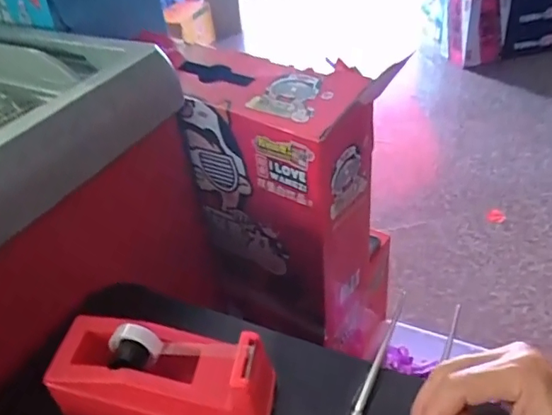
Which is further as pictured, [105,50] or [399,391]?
[105,50]

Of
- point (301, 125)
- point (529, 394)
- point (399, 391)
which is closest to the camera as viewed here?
point (529, 394)

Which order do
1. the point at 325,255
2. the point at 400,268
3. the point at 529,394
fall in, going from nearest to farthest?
the point at 529,394 → the point at 325,255 → the point at 400,268

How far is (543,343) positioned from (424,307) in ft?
1.020

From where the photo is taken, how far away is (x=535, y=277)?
62.60 inches

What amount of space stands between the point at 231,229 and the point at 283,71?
204 mm

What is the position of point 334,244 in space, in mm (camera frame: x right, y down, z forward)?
(65, 42, 590)

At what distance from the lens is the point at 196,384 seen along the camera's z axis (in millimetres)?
359

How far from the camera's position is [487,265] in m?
1.663

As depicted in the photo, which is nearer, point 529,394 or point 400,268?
point 529,394

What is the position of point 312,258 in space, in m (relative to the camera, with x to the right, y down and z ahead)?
(0.042, 0.058, 0.606)

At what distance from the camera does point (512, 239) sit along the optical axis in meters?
1.735

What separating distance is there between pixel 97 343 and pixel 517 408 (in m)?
0.284

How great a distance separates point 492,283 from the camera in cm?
158.7

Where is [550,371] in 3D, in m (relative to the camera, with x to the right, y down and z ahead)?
(0.160, 0.096, 0.308)

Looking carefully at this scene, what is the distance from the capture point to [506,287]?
1.561m

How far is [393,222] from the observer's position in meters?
2.025

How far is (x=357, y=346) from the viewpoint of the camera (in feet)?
3.047

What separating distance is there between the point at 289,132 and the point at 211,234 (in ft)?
0.785

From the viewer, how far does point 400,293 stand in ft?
5.046

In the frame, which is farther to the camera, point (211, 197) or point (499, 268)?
point (499, 268)

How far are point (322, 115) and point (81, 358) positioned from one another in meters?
0.302

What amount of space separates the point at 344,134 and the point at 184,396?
0.279 m
